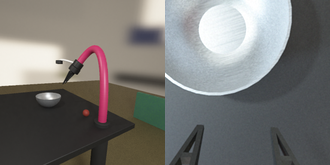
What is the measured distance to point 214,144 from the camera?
0.312m

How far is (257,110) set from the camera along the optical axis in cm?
30.5

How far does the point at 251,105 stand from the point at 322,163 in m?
0.138

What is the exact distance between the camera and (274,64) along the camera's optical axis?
22.7 cm

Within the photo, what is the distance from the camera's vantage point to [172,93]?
0.309m

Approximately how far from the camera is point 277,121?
1.001 feet

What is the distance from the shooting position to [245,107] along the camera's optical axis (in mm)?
306

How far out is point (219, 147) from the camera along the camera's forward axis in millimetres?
312

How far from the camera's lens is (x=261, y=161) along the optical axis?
12.25 inches

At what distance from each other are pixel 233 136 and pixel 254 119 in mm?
42

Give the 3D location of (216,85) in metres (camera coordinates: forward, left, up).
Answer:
(0.258, 0.040, -0.004)

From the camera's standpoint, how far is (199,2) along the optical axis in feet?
0.943

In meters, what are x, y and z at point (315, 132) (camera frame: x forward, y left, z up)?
(0.304, -0.101, -0.074)

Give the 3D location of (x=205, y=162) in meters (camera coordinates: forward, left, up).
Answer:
(0.315, 0.067, -0.127)

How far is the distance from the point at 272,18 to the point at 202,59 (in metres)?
0.114

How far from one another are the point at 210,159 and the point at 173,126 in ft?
0.260

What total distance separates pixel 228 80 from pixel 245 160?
0.135 metres

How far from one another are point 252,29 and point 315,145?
0.643 feet
